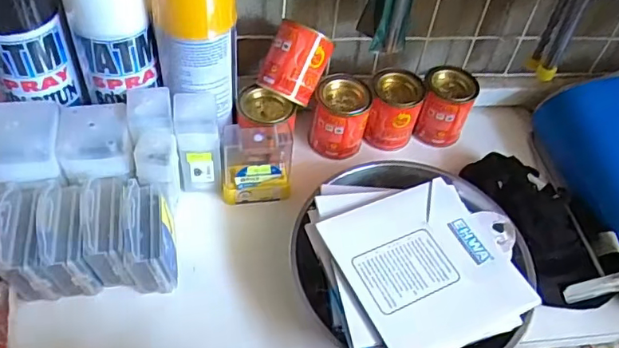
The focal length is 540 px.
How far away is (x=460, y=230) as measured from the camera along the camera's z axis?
44.6cm

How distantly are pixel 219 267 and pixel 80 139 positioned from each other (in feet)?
0.51

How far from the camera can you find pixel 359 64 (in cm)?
60.3

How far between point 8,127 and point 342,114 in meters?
0.28

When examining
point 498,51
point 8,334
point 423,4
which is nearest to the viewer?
point 8,334

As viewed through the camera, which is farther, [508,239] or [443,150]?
[443,150]

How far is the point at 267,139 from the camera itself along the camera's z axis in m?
0.47

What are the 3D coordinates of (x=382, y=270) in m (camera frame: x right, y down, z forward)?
(0.056, 0.073, 0.409)

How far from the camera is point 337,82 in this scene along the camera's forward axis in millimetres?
526

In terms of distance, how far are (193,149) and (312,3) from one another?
0.21 metres

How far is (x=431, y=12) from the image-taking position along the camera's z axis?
55.1 centimetres

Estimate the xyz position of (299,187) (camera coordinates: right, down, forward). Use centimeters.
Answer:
(-1.0, 1.4, 55.5)

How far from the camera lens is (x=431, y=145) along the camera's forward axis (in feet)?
1.90

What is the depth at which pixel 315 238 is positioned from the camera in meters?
0.43

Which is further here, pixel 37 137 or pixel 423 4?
pixel 423 4

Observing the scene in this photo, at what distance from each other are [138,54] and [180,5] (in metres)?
0.06

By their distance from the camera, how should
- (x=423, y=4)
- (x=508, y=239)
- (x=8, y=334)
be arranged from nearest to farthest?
(x=8, y=334), (x=508, y=239), (x=423, y=4)

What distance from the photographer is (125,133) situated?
1.438ft

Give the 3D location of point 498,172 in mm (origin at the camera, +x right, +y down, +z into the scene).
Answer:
(185, -2, 526)

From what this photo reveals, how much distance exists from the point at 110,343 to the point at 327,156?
265mm

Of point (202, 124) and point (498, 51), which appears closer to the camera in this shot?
point (202, 124)

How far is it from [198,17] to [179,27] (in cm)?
1.6

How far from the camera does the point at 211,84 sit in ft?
1.49
